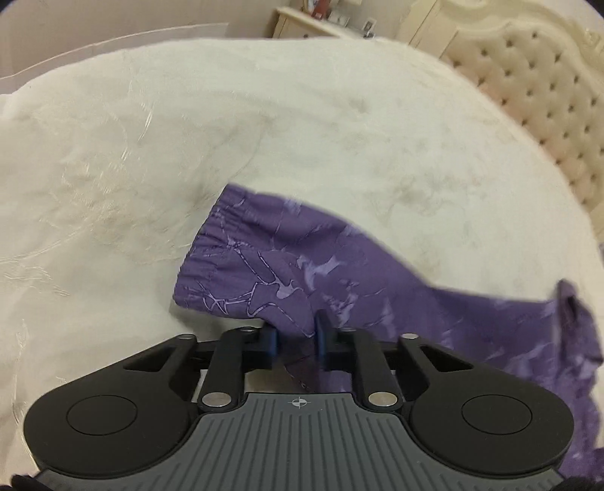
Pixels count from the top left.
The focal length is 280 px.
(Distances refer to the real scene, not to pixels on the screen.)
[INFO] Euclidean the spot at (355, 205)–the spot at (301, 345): 0.142 m
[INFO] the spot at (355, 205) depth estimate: 0.230 m
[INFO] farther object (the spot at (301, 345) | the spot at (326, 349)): the spot at (301, 345)
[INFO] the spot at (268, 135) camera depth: 0.226 m
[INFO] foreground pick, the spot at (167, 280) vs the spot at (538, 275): the spot at (167, 280)
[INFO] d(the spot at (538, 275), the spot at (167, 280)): 0.582 m
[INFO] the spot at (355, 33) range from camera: 1.147 m
